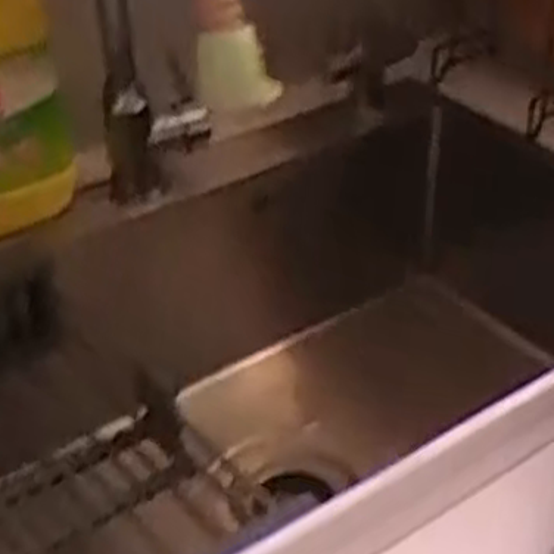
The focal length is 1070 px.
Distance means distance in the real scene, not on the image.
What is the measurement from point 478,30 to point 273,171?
1.093 ft

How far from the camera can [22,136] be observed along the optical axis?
0.850 m

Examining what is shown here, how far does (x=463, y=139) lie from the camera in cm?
102.9

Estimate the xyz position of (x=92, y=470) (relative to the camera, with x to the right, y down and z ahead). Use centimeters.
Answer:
(-12.6, 13.2, 73.3)

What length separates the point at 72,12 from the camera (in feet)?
2.707

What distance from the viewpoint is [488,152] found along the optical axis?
1034 mm

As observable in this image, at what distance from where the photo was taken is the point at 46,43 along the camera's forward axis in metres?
0.831

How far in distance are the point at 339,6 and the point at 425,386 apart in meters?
0.436

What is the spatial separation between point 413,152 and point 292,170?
130 millimetres

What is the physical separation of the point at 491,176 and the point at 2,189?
479mm

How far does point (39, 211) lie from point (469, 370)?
18.08 inches

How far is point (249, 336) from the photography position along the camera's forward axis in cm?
101.4

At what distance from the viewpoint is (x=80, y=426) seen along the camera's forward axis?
0.880 m

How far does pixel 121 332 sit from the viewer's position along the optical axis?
0.911 metres

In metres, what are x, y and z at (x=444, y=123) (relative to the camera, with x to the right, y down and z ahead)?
(0.157, -0.143, 1.013)

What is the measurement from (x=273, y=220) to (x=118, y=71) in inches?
8.57

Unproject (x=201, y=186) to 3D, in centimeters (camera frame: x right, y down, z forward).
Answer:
(-6.5, -7.7, 95.3)

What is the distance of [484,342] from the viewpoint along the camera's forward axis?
1.045 metres
